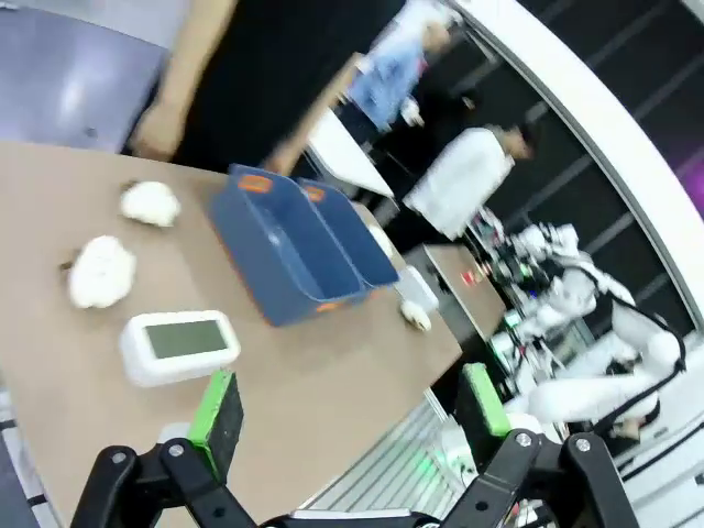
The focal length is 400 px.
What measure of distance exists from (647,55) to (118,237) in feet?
16.478

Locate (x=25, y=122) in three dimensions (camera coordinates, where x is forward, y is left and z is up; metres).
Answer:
(1.333, 1.540, 0.696)

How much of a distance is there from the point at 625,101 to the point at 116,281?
4755 mm

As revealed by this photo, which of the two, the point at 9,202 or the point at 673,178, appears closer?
the point at 9,202

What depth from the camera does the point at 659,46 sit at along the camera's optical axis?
2957 mm

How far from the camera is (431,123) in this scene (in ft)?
10.869

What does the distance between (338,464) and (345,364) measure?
208 millimetres

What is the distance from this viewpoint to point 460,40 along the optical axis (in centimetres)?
441.0

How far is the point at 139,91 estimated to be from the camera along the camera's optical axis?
2211 millimetres

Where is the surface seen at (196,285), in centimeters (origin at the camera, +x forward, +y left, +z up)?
(54.2, 22.2, -2.2)

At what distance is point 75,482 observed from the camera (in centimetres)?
25.9

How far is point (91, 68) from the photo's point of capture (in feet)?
6.322

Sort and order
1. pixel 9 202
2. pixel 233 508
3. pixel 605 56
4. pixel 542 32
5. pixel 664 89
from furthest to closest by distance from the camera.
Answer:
pixel 542 32 → pixel 605 56 → pixel 664 89 → pixel 9 202 → pixel 233 508

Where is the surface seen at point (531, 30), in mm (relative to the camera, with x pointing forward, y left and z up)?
(3809, -2146, 2855)

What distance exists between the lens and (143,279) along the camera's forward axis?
0.469m

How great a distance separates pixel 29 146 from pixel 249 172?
15.11 inches

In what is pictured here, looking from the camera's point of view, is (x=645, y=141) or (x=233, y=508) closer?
(x=233, y=508)

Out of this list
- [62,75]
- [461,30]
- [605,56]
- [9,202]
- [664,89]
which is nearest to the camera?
[9,202]

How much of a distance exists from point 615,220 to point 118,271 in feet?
15.032

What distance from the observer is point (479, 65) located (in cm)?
434.2

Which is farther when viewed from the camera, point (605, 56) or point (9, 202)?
point (605, 56)

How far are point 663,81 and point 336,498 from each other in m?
4.856

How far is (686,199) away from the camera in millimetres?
3066
